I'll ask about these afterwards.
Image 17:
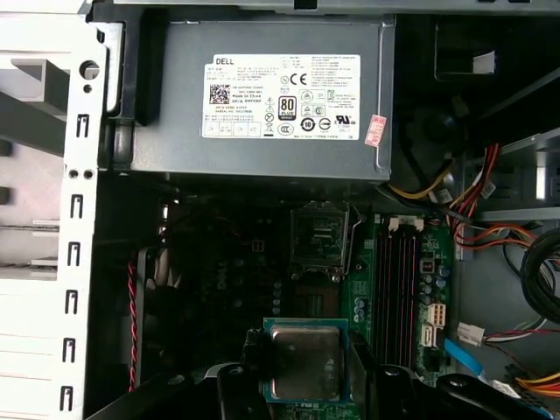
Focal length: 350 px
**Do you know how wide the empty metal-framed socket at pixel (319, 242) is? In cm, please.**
4.9 cm

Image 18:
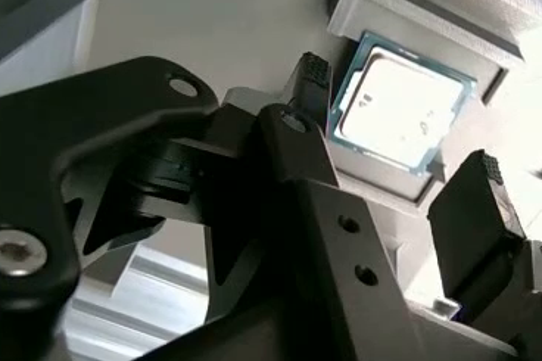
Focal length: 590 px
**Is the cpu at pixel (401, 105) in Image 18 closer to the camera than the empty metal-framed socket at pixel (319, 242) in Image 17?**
yes

